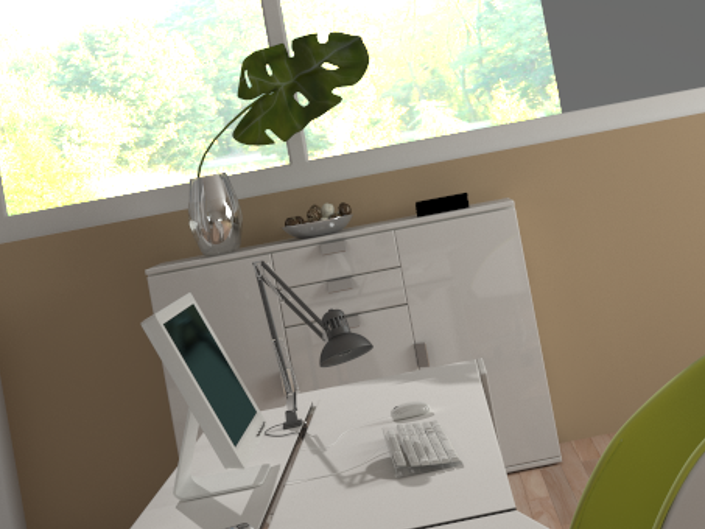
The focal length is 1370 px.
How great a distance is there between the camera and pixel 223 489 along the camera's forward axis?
3201 millimetres

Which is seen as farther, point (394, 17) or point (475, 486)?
point (394, 17)

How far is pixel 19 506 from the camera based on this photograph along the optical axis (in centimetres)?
615

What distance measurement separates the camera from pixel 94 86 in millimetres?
6139

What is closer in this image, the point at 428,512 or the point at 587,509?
the point at 428,512

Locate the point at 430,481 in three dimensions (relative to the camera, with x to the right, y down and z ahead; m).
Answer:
(0.16, 0.44, 2.90)

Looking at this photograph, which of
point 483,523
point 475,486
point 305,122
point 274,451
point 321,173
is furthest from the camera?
point 321,173

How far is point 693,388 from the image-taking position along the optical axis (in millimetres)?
3051

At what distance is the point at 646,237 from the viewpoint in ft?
19.6

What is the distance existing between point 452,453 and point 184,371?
0.60 metres

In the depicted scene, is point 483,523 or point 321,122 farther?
point 321,122

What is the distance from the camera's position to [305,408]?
4.08m

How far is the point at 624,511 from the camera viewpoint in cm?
300

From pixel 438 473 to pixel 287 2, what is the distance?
11.6 feet

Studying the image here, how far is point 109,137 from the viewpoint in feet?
20.2

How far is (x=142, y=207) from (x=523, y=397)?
1.87 metres

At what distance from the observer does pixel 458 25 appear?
19.8ft

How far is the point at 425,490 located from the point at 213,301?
2.97 meters

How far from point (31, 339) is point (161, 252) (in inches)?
26.0

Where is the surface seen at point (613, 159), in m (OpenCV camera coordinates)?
(1.15, -0.46, 5.94)

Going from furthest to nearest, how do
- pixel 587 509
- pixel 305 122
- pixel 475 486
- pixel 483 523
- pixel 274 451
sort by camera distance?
pixel 305 122
pixel 274 451
pixel 587 509
pixel 475 486
pixel 483 523

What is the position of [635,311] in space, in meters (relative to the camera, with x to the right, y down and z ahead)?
(1.24, 0.21, 6.00)

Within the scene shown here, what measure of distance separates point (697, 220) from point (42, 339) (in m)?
2.89
